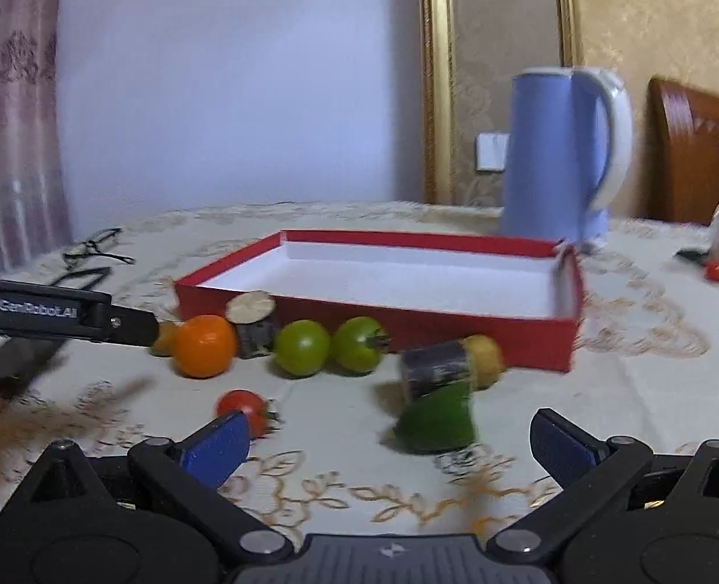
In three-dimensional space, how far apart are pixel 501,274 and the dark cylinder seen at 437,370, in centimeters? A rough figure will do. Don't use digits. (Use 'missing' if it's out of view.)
Twenty-three centimetres.
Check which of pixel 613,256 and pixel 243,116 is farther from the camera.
Pixel 243,116.
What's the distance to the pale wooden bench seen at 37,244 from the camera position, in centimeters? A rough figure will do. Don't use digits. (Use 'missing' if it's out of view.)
missing
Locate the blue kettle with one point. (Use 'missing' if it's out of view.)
559,155
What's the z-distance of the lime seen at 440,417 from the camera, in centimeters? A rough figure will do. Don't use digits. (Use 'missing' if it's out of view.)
Eighteen centimetres.
